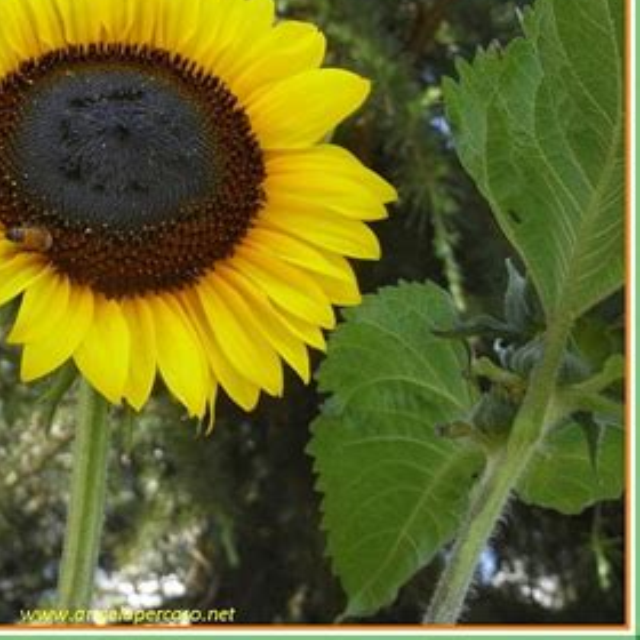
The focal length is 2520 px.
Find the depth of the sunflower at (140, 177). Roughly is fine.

The sunflower at (140, 177) sits about 76 cm away.

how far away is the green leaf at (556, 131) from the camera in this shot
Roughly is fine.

76 cm.

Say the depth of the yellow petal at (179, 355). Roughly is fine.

74 cm or so.

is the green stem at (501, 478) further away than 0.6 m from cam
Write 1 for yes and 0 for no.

1

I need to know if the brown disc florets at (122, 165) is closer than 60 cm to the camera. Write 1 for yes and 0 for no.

0

